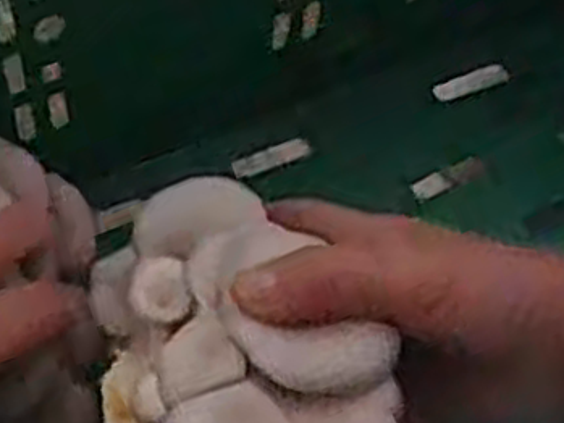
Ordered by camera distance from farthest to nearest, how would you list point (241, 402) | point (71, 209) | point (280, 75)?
point (280, 75) > point (71, 209) > point (241, 402)

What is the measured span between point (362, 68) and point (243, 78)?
63 millimetres

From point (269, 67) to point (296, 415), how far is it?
0.266 meters

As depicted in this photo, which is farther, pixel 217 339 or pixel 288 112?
pixel 288 112

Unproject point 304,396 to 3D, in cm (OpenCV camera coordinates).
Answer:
(0.7, 5.4, 32.1)

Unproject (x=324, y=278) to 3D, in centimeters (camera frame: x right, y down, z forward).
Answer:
(1.2, 2.0, 32.3)

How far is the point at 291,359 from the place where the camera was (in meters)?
0.322

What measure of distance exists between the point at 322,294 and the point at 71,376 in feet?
0.393

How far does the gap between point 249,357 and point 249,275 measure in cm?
2.4

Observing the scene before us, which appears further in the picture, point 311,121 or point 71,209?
point 311,121

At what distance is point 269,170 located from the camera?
1.805 feet

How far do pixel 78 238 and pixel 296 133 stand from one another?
17.8 cm

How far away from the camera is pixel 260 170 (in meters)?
0.550

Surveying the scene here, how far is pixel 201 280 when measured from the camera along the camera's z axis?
34.5 cm

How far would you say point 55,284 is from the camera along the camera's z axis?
39.1 cm

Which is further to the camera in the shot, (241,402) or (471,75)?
(471,75)

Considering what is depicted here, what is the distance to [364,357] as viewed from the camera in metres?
0.327

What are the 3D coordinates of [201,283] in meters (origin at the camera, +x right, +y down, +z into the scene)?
(-0.025, 0.023, 0.345)

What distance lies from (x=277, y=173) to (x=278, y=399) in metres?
0.244

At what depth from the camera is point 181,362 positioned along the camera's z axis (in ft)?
1.054

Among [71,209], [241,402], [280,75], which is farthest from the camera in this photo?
[280,75]

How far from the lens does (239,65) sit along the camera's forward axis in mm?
551

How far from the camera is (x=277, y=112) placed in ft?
1.820
